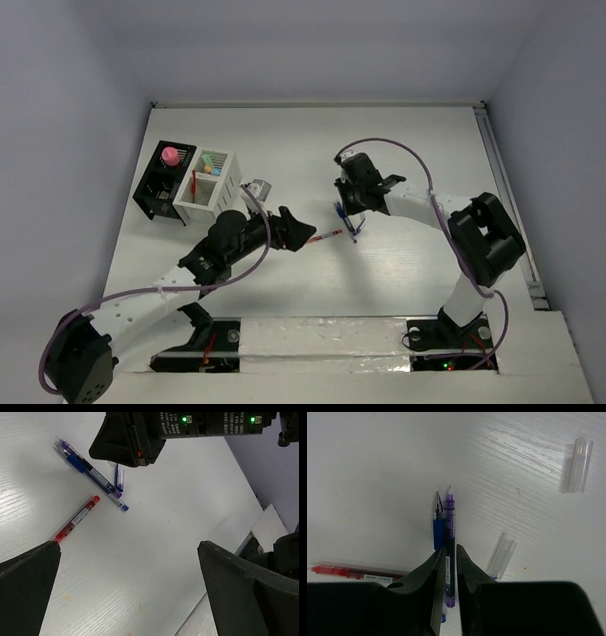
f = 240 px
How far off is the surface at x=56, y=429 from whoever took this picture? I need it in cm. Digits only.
31.9
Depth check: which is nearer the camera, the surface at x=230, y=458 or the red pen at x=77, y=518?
red pen at x=77, y=518
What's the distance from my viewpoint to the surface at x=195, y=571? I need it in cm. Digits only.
41.8
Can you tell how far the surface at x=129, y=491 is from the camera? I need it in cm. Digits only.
37.4
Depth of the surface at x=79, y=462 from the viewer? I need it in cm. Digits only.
31.8
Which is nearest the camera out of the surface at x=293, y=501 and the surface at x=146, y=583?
surface at x=146, y=583
